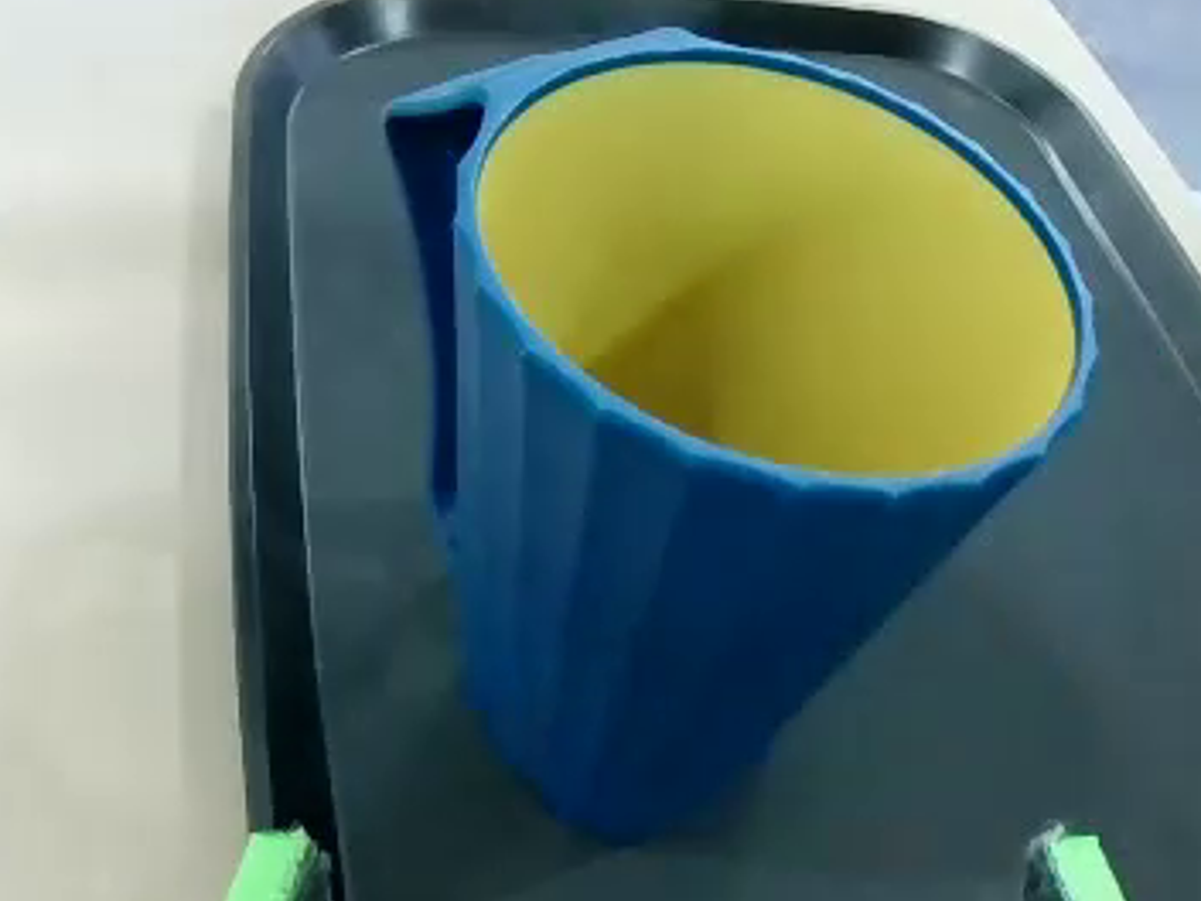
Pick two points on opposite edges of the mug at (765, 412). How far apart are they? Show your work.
Actual span ≈ 9.5 cm
Edges: (715, 41), (805, 700)
Span in the image = √((805 - 715)² + (700 - 41)²) = 665 px
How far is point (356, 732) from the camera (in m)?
0.221
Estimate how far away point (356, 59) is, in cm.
33.7
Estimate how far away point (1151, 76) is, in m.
2.327
